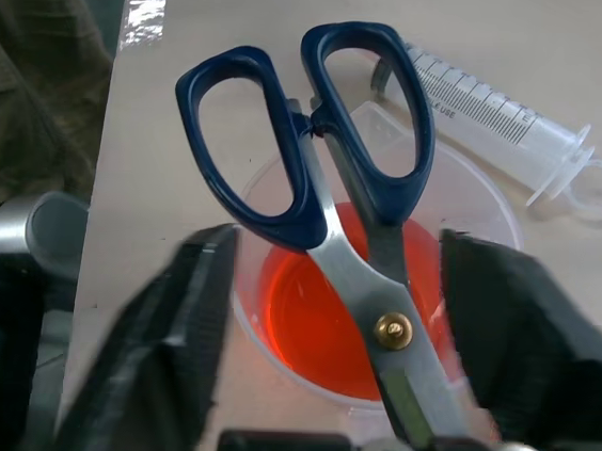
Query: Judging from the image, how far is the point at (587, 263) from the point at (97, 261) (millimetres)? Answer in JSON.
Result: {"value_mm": 265}
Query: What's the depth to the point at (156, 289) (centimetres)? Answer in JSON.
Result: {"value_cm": 7.2}
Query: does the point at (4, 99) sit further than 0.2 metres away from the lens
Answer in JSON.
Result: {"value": true}
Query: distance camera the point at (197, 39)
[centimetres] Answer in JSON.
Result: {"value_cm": 30.4}
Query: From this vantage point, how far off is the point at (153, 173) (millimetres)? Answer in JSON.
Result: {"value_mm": 260}
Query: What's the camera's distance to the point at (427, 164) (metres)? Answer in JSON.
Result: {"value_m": 0.119}
